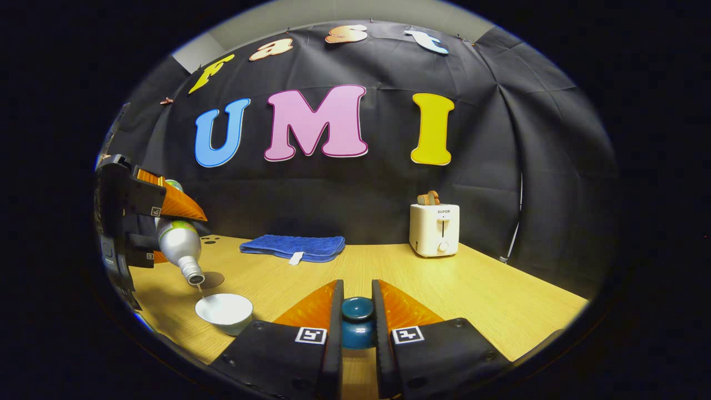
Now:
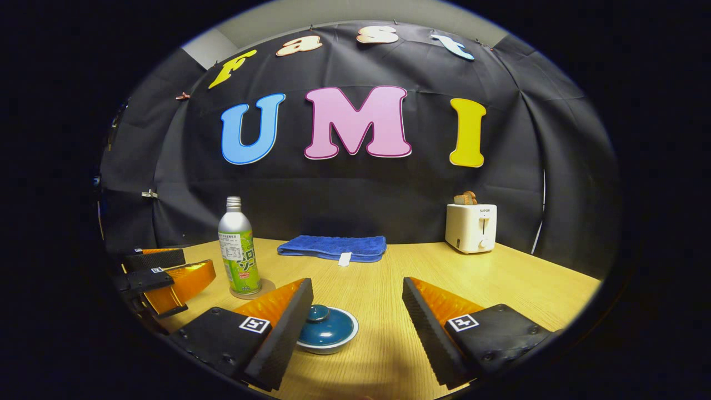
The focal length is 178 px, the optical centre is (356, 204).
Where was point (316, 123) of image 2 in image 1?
[276, 125]
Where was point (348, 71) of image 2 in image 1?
[311, 73]
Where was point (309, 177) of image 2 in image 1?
[271, 178]
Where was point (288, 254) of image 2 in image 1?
[248, 252]
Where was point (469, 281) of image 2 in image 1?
[413, 289]
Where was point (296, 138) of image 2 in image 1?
[259, 140]
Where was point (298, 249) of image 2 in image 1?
[257, 247]
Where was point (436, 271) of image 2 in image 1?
[382, 275]
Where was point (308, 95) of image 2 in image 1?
[269, 99]
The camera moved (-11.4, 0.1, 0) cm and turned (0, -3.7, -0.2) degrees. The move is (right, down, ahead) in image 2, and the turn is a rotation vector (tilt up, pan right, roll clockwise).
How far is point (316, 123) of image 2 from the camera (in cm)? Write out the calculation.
In image 1: (276, 125)
Lens distortion: too large to triangulate
Depth by eye ≈ 55.9 cm
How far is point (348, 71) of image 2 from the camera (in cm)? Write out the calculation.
In image 1: (311, 73)
Lens distortion: too large to triangulate
Depth by eye ≈ 50.4 cm
